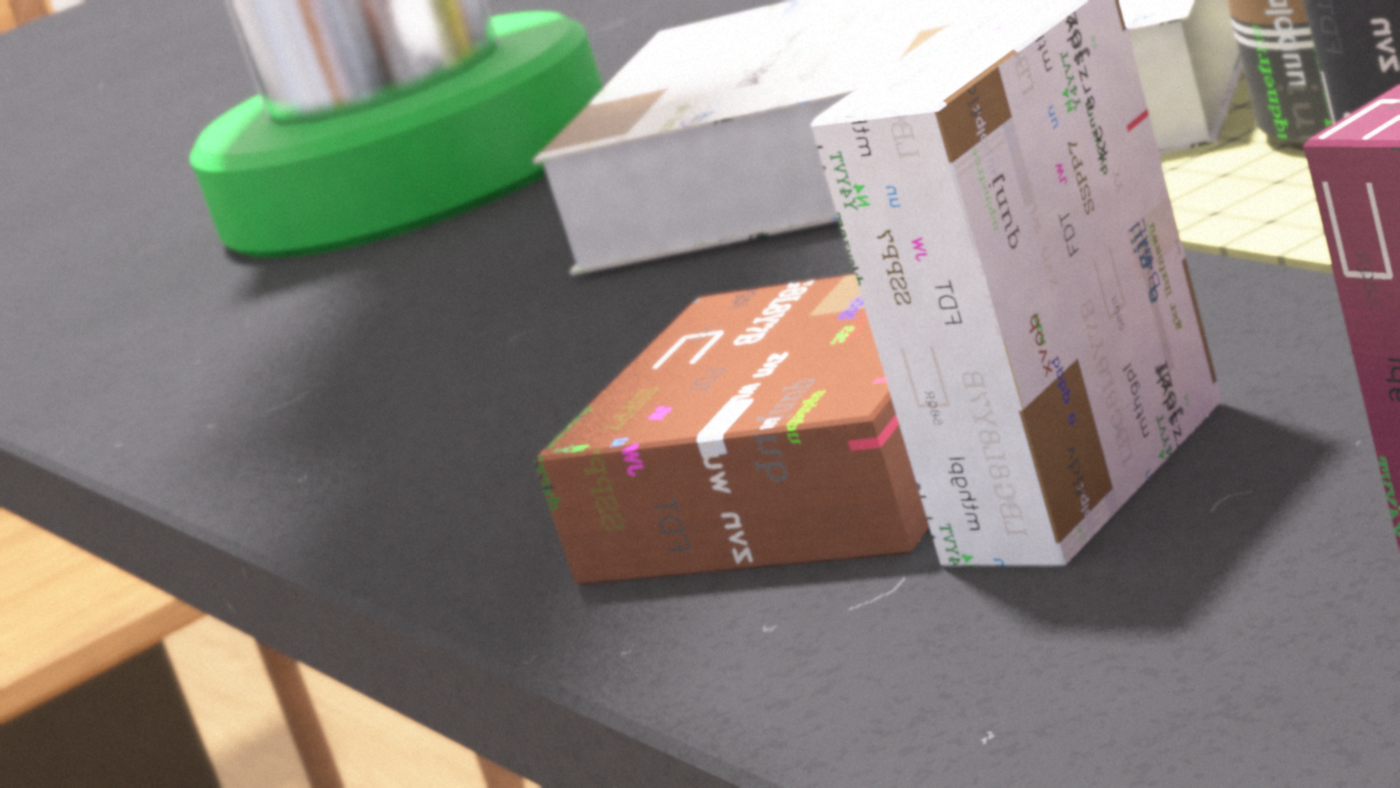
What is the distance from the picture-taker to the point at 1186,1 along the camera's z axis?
27.12 inches

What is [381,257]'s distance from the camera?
83.7 cm

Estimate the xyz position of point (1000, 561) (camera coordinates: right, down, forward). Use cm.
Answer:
(5.3, 3.0, 49.6)

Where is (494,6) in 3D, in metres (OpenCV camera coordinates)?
(-0.086, -0.163, 1.177)

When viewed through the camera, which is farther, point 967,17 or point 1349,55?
point 1349,55

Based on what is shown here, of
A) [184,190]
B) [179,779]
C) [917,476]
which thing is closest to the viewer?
[917,476]

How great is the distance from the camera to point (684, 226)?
28.97 inches

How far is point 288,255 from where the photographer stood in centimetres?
87.0

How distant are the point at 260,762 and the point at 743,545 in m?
2.315

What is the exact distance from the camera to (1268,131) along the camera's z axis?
664 millimetres

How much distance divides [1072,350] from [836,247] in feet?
0.720

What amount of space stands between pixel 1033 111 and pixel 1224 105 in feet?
0.784

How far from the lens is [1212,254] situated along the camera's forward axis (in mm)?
618

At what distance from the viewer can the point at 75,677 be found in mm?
1879

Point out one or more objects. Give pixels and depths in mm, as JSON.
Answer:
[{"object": "box", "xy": [739, 445], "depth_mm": 519}]

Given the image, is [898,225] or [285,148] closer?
[898,225]

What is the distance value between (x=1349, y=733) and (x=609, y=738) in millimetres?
139

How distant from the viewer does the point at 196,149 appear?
2.947 feet
